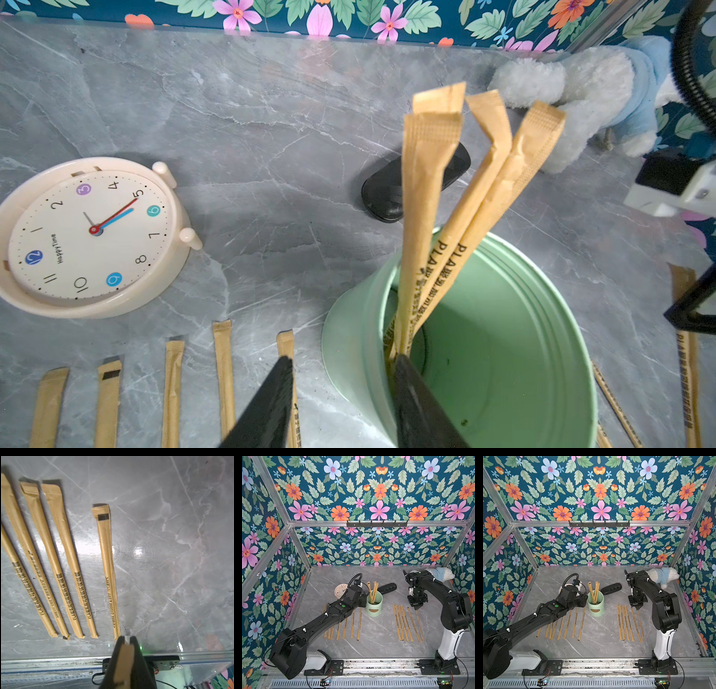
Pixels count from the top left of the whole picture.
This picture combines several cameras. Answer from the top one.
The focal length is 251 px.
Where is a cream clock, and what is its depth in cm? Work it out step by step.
Position in the image: (89, 236)
Edge pixels: (100, 157), (100, 317)
Span in the image = 317 - 157 = 160 px
True span ≈ 12.8 cm
Depth = focal length × true span / span in the image = 251 × 12.8 / 160 = 20.1 cm
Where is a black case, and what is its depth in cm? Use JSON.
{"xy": [387, 194], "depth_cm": 27.2}
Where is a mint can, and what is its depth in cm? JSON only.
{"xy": [504, 330], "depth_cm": 14.9}
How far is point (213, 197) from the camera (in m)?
0.26
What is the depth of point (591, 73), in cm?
36.5
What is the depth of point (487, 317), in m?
0.16
